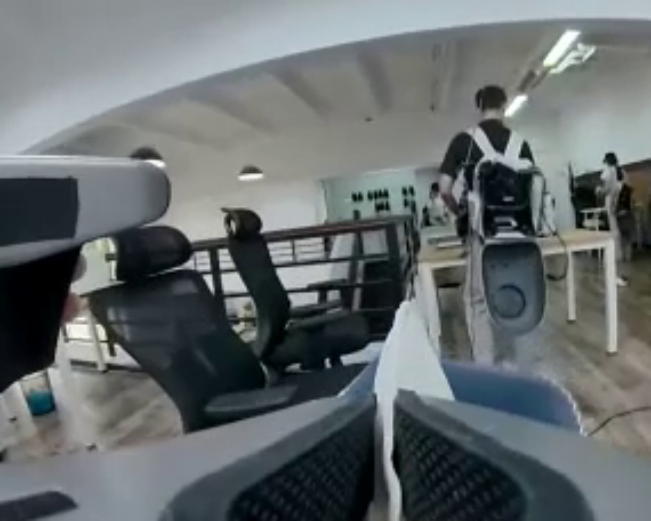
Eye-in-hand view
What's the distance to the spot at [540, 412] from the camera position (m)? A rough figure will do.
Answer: Approximately 0.3 m.
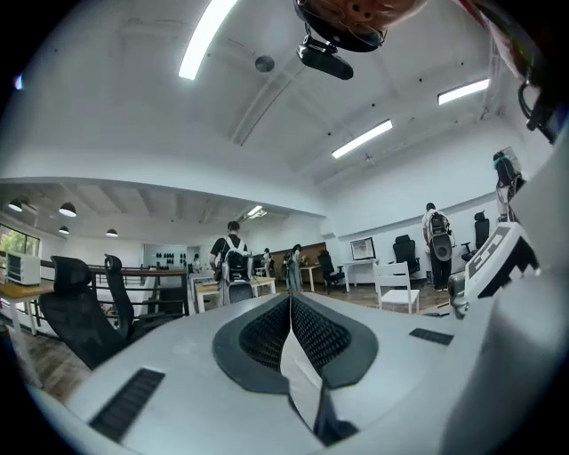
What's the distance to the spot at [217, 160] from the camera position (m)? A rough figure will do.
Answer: Approximately 1.9 m.
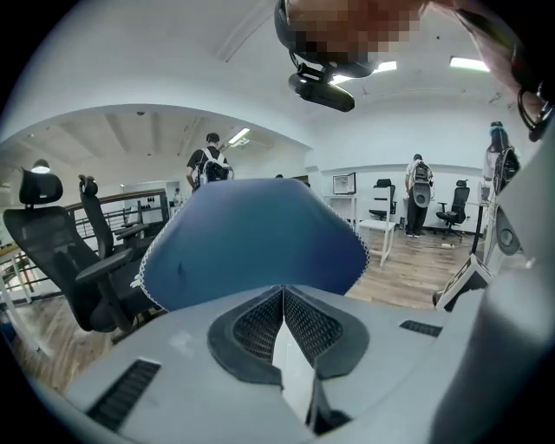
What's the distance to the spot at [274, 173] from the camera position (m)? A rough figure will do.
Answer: Approximately 4.6 m.
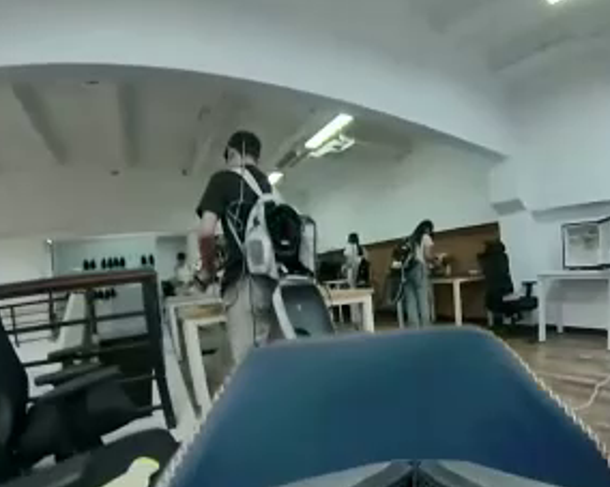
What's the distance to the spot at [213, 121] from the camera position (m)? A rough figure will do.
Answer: Approximately 4.5 m.
